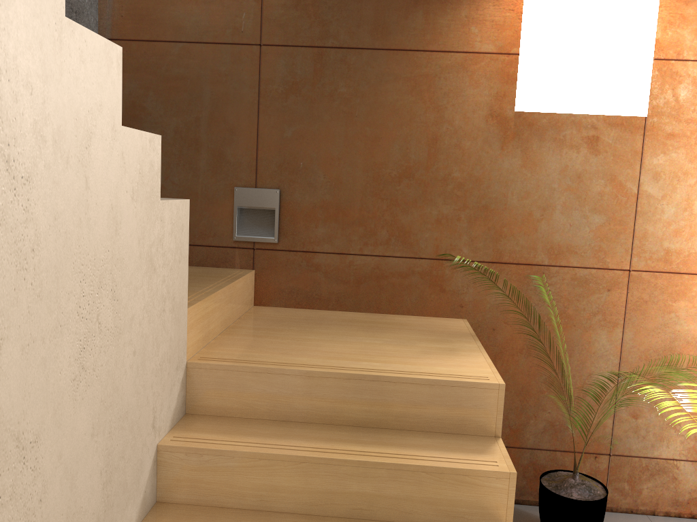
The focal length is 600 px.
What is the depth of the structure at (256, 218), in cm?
297.8
